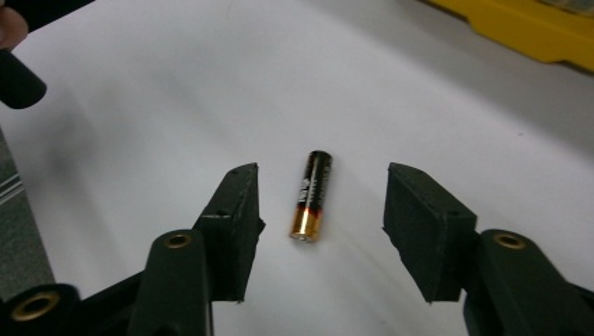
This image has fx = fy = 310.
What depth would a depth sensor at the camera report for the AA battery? 154mm
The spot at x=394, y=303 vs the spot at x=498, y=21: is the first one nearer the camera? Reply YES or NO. YES
